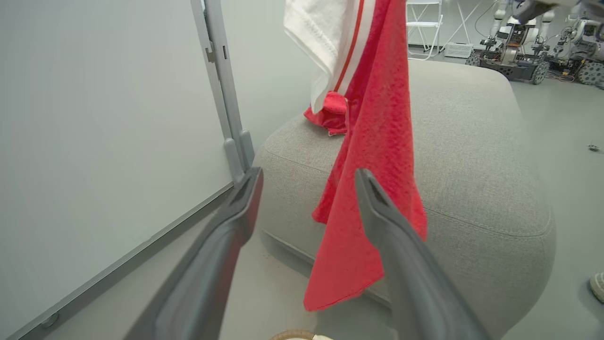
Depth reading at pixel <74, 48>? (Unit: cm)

38.4

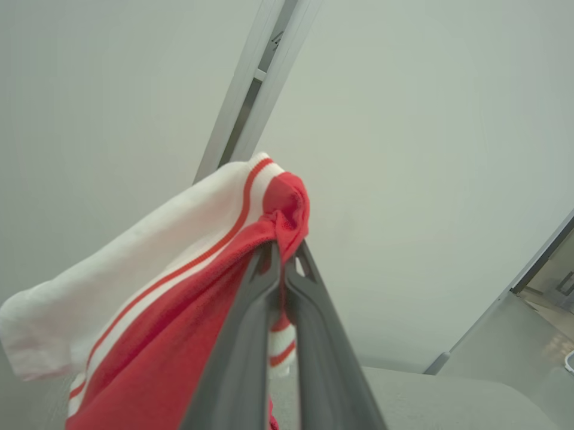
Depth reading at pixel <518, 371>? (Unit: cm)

172.4

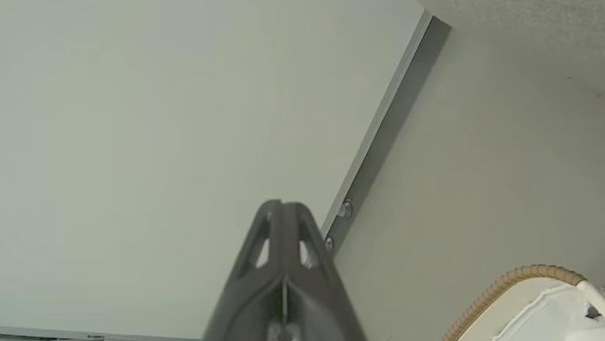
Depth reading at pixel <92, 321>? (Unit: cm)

89.5

